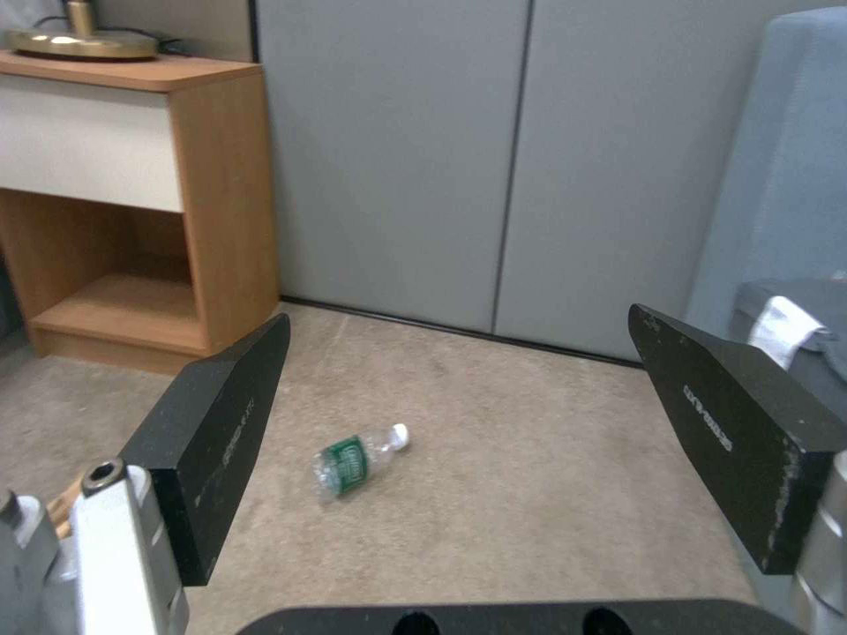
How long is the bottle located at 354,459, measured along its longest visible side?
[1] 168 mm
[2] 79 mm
1
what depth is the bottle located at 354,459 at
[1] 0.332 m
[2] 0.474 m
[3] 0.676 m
3
